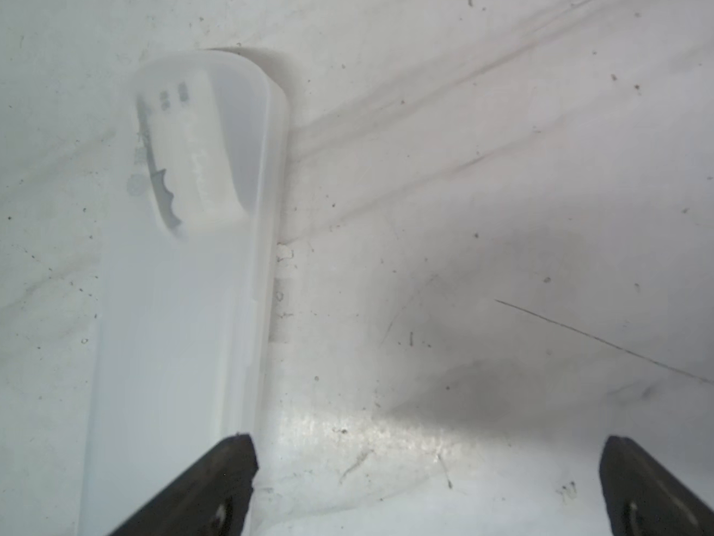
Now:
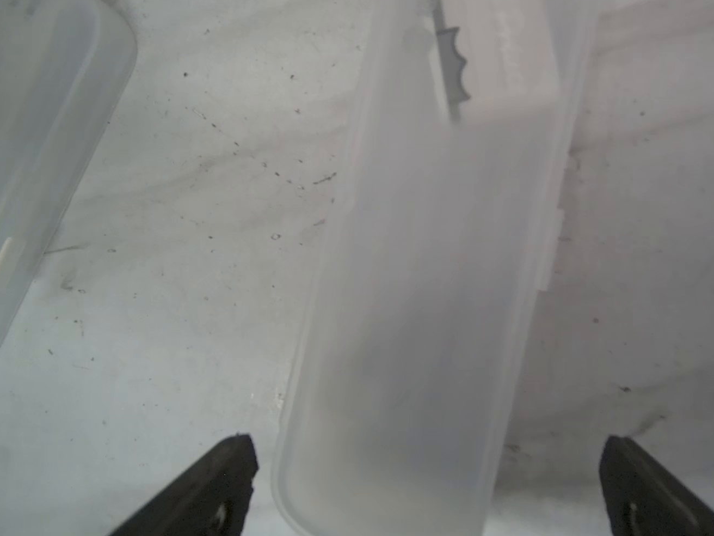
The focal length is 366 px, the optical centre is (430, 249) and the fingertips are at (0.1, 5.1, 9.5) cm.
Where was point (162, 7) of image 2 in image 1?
out of view
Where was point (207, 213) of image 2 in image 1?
[35, 328]
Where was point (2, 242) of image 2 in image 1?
out of view
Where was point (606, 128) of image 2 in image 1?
[309, 221]
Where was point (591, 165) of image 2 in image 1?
[301, 252]
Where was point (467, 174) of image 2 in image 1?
[193, 279]
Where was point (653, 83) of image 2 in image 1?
[335, 181]
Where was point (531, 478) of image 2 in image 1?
[283, 513]
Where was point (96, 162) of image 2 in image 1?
out of view
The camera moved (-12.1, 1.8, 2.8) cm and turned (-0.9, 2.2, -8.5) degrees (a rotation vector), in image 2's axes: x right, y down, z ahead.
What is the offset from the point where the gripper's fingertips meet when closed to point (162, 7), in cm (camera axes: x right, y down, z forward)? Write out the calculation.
In image 1: out of view, so can't triangulate
Depth ≈ 15.9 cm
Right of the camera ≈ -11.7 cm
Down from the camera ≈ -9.8 cm
Offset = (right, down, depth) - fingertips = (-11.7, -9.8, 15.9) - (0.1, 5.1, 9.5) = (-11.8, -14.9, 6.4) cm
Would the fingertips close on that exact spot? no
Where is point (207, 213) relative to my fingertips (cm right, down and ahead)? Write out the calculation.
In image 1: (35, 328)
Lens distortion: small
Corrected for the turn = (35, 328) rotated by (0.9, -2.2, 8.5) degrees = (-3, 263)
Disparity in x = -3 - 207 = -210 px
Pixels from centre = -3 - 430 = -433 px
Depth = (focal length × move right - pixels from centre × move ahead) / disparity = (366 × (-12.1) - (-433) × 2.8) / (-210) = (-4428.6 - (-1212.4)) / (-210) = -3216.2 / (-210) = 15.3 cm
Right of the camera = (x - centre x) × depth / focal length = (207 - 430) × 15.3 / 366 = -9.3 cm
Down from the camera = (y - centre y) × depth / focal length = (213 - 249) × 15.3 / 366 = -1.5 cm
Offset = (right, down, depth) - fingertips = (-9.3, -1.5, 15.3) - (0.1, 5.1, 9.5) = (-9.4, -6.6, 5.8) cm
Would the fingertips close on that exact spot? no
